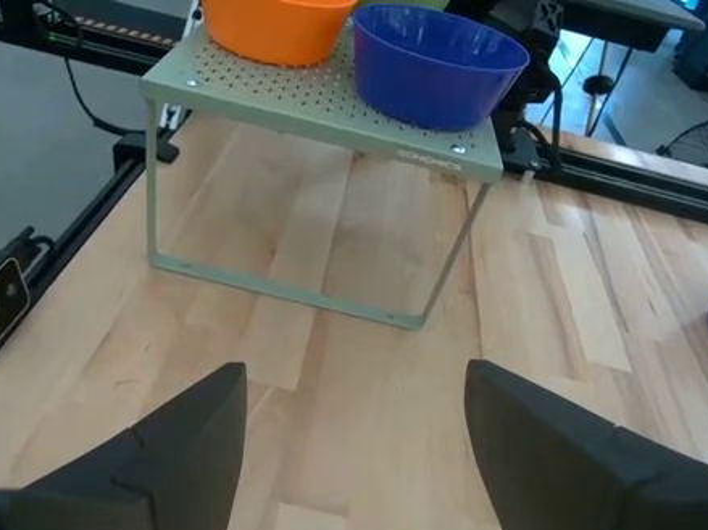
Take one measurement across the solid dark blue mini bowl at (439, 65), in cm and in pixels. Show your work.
Physical span ≈ 10.0 cm
Opposite edges: (356, 49), (508, 90)
Apparent span = √((508 − 356)² + (90 − 49)²) = 157 px
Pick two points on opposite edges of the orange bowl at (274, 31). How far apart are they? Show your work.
Physical span ≈ 9.1 cm
Opposite edges: (210, 33), (339, 33)
Apparent span = 339 − 210 = 129 px
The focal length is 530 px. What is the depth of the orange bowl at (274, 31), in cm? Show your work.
Distance = focal length × physical span ÷ apparent span = 530 × 9.1 ÷ 129 = 37.4 cm
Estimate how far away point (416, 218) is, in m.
0.551
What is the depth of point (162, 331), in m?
0.381
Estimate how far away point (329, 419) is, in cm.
35.4
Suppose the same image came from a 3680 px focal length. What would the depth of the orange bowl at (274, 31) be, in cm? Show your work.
Distance = focal length × physical span ÷ apparent span = 3680 × 9.1 ÷ 129 = 259.6 cm
